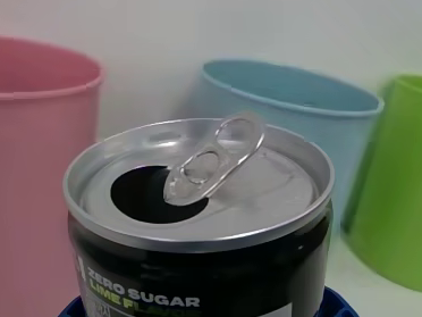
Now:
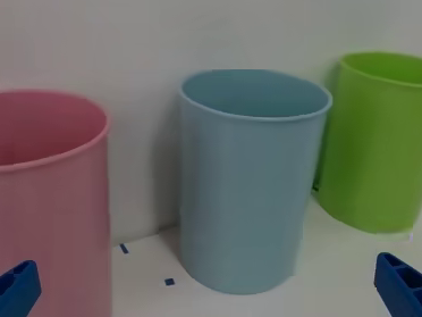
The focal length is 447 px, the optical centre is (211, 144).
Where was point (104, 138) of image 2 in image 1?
[93, 92]
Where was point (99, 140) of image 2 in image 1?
[82, 90]
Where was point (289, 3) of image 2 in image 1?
[345, 1]
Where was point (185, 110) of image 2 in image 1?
[202, 90]
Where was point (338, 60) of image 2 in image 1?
[394, 78]
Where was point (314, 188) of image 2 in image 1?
[345, 227]
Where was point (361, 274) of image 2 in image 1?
out of view
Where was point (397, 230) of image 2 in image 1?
out of view
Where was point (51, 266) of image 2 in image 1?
out of view
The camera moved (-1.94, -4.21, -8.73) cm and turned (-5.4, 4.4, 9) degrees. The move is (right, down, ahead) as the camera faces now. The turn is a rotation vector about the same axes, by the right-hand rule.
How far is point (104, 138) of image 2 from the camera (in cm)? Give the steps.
Match in image 1: (93, 92)
Lens distortion: small
Without the rotation = (93, 92) rotated by (5.4, -4.4, -9) degrees = (43, 70)
Parallax in y = 70 - 138 = -68 px
Pixels from centre = 70 - 144 = -74 px
Depth = (focal length · move down - pixels from centre · move ahead) / parallax = (447 · (-4.21) - (-74) · (-8.73)) / (-68) = (-1881.87 - 646.02) / (-68) = -2527.89 / (-68) = 37.2 cm
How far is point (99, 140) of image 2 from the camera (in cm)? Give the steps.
Match in image 1: (82, 90)
Lens distortion: small
Without the rotation = (82, 90) rotated by (5.4, -4.4, -9) degrees = (31, 69)
Parallax in y = 69 - 140 = -71 px
Pixels from centre = 69 - 144 = -75 px
Depth = (focal length · move down - pixels from centre · move ahead) / parallax = (447 · (-4.21) - (-75) · (-8.73)) / (-71) = (-1881.87 - 654.75) / (-71) = -2536.62 / (-71) = 35.7 cm
